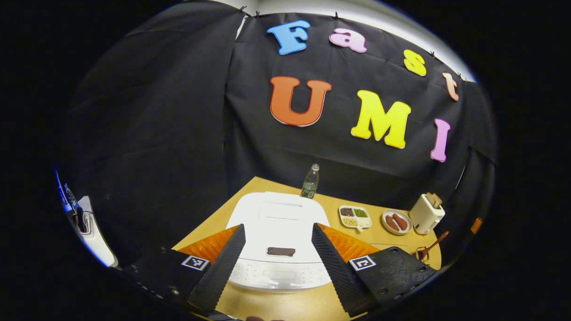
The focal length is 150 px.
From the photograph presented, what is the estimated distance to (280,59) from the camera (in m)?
0.603

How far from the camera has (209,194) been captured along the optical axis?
74.4 cm

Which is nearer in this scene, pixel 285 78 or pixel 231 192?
pixel 285 78

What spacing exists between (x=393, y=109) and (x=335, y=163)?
0.462m

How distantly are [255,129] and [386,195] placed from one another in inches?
32.49

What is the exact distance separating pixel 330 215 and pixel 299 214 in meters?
0.283

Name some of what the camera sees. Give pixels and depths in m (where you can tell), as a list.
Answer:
- wire chopstick holder (421, 252)
- white rice cooker (277, 217): 0.287 m
- dark button (280, 251)

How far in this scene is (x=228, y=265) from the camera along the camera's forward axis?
0.261 feet

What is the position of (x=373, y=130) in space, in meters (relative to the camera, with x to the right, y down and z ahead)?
(0.435, -0.169, 0.630)

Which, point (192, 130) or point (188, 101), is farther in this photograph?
point (192, 130)

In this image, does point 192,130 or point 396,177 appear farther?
point 396,177

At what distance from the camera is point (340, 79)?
587 mm

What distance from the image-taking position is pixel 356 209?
55.6 cm

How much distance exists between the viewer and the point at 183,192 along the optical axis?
23.23 inches

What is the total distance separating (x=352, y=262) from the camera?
6.5cm

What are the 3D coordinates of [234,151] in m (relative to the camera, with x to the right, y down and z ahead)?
(-0.280, -0.055, 0.786)

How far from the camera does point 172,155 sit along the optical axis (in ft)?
1.660

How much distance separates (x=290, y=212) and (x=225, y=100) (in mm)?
703
